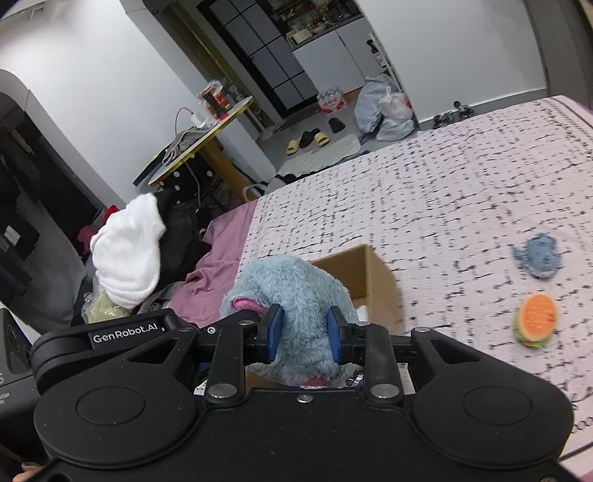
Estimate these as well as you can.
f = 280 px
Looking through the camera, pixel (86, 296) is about 75.3 cm away.
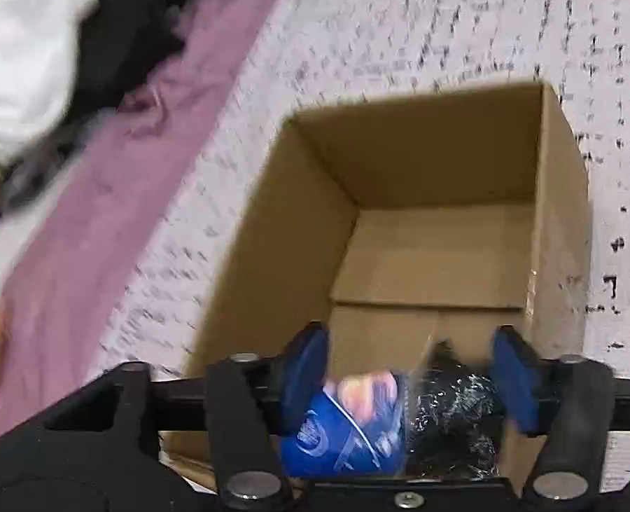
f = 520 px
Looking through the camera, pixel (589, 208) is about 26.2 cm away.
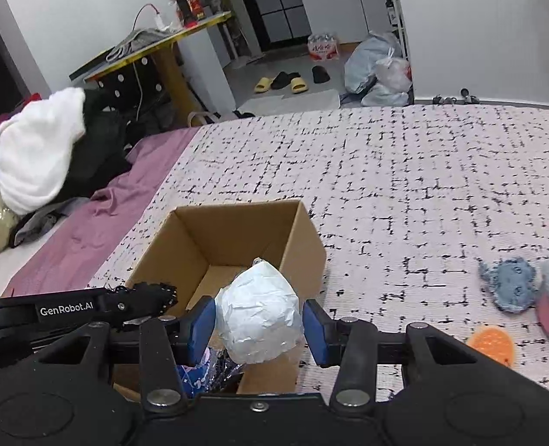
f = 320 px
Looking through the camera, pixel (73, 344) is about 7.3 cm away.
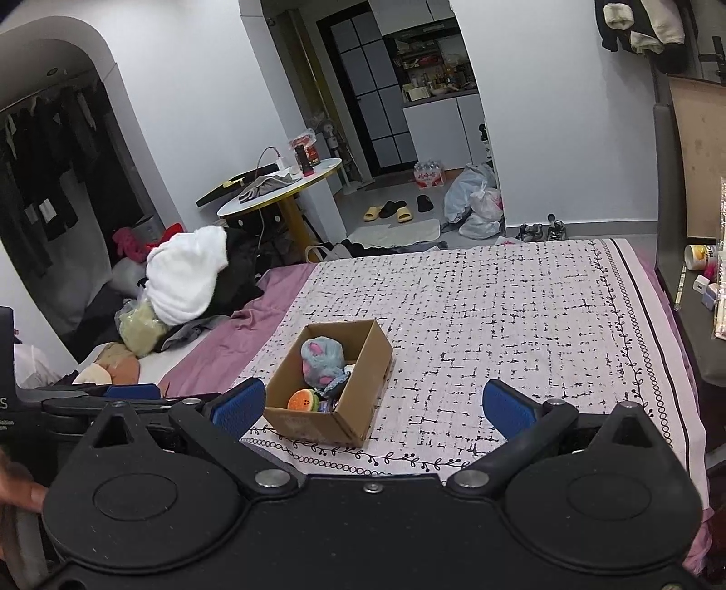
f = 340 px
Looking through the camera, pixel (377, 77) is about 294.6 cm away.
